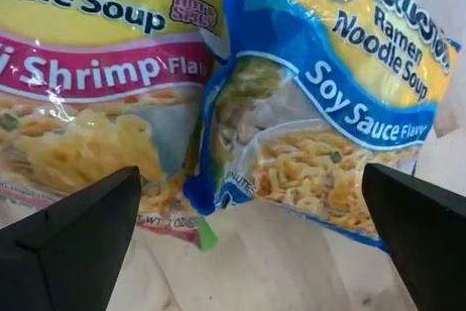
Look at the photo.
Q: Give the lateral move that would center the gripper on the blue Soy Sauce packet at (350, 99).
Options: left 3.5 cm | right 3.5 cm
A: right 3.5 cm
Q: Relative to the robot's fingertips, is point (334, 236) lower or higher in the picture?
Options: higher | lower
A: lower
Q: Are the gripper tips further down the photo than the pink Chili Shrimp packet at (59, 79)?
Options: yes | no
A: yes
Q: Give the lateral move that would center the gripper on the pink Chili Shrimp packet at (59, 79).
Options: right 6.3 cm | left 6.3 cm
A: left 6.3 cm
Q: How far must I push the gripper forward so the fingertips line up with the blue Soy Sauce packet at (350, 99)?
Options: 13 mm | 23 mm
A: 23 mm
